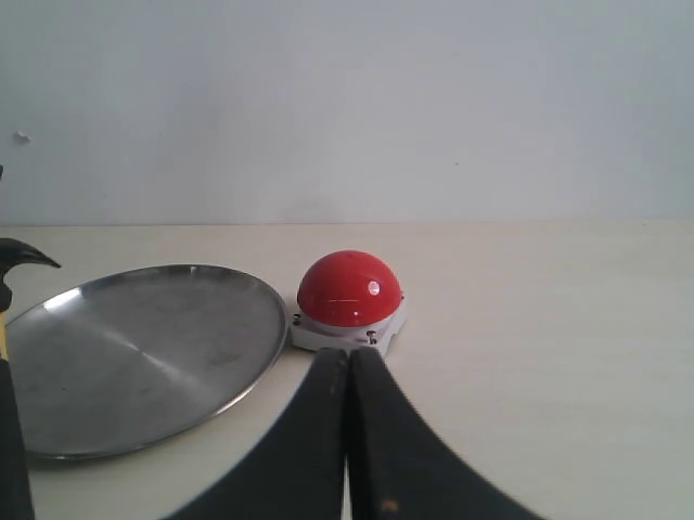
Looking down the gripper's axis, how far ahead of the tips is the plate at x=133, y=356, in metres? Approximately 0.312 m.
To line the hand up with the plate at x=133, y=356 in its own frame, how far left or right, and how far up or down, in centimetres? It's 18.4 cm to the left and 19.2 cm down in the gripper's frame.
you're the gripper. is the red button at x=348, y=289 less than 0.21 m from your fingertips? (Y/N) N.
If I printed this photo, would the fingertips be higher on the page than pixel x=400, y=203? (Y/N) N.
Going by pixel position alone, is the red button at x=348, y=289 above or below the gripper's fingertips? In the camera image, the red button at x=348, y=289 is above the gripper's fingertips.
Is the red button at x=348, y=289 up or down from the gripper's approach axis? The gripper should go down.
